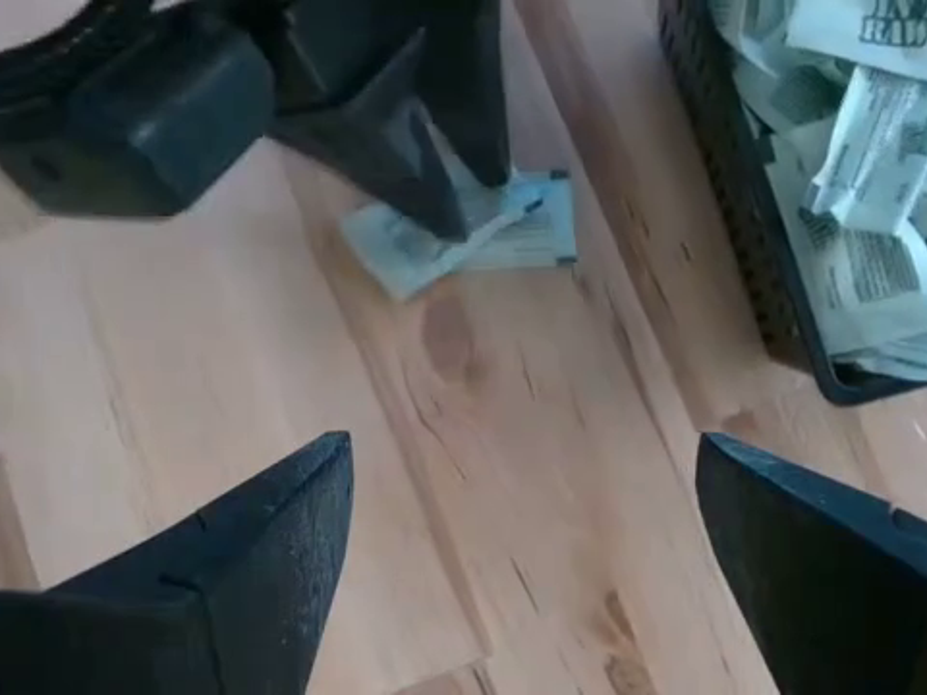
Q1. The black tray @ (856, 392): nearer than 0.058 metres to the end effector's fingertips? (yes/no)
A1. no

